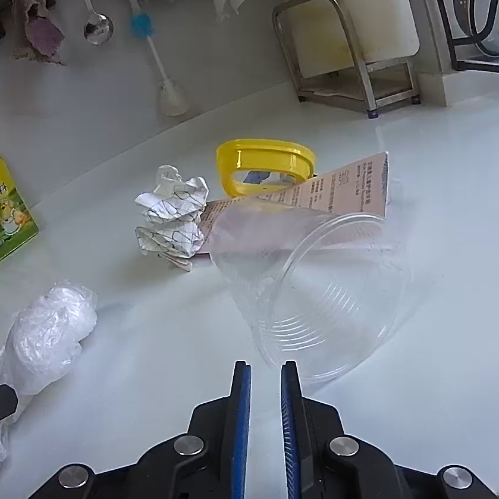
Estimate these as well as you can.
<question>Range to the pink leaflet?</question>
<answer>Approximately 8.7 inches.</answer>
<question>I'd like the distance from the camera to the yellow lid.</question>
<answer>Approximately 9.1 inches.</answer>
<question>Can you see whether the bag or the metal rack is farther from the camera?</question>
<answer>The metal rack lies farther out.</answer>
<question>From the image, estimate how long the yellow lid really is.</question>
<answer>That's around 2.6 inches.</answer>
